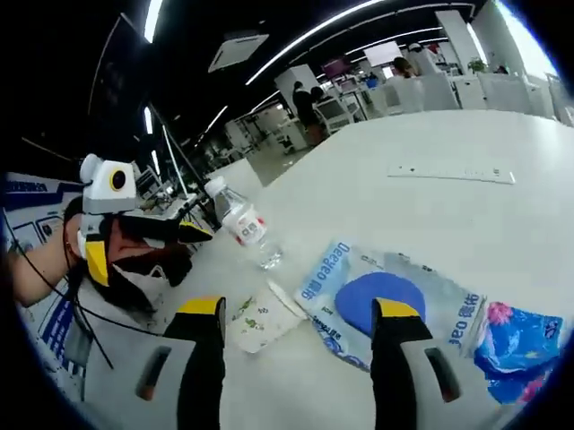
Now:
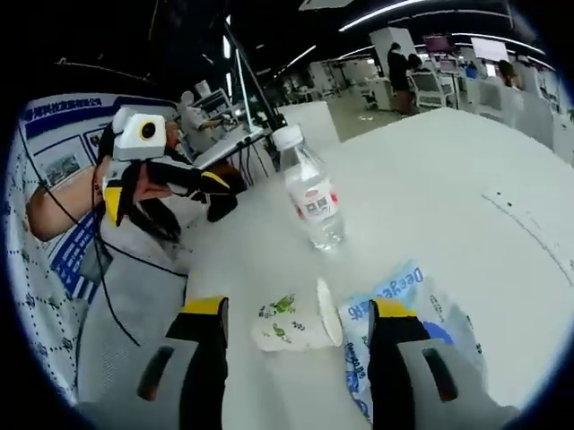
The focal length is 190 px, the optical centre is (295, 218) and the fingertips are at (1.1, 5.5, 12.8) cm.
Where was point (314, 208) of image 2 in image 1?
[247, 232]
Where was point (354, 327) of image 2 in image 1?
[312, 304]
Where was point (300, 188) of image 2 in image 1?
[233, 220]
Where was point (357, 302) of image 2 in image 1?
[306, 286]
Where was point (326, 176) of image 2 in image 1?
[250, 205]
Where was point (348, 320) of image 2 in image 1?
[305, 301]
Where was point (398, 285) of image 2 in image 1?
[330, 260]
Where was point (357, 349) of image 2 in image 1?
[322, 319]
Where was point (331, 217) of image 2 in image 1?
[263, 236]
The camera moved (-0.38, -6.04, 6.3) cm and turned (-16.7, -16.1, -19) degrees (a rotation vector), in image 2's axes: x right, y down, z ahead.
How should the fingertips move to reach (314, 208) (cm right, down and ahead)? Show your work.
Match in image 1: (247, 232)
Lens distortion: small
Corrected for the turn = (247, 232) rotated by (16.7, 16.1, 19) degrees = (308, 169)
Disparity in y = 169 - 208 = -39 px
Pixels from centre = 169 - 218 = -49 px
Depth = (focal length * move down - pixels from centre * move ahead) / disparity = (190 * (-6.04) - (-49) * 6.3) / (-39) = (-1147.6 - (-308.7)) / (-39) = -838.9 / (-39) = 21.5 cm
Right of the camera = (x - centre x) * depth / focal length = (314 - 295) * 21.5 / 190 = 2.1 cm
Down from the camera = (y - centre y) * depth / focal length = (208 - 218) * 21.5 / 190 = -1.1 cm
From the fingertips = (right, down, depth) - fingertips = (2.1, -1.1, 21.5) - (1.1, 5.5, 12.8) = (1.0, -6.6, 8.7) cm
Would closing now pinch that exact spot? no
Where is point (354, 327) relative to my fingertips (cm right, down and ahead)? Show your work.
Match in image 1: (312, 304)
Lens distortion: too large to triangulate
Depth by eye: about 16.5 cm
Right of the camera: about 6.0 cm
Down from the camera: about 11.2 cm
From the fingertips = (right, down, depth) - fingertips = (6.0, 11.2, 16.5) - (1.1, 5.5, 12.8) = (4.9, 5.7, 3.7) cm
Would closing now pinch that exact spot? no
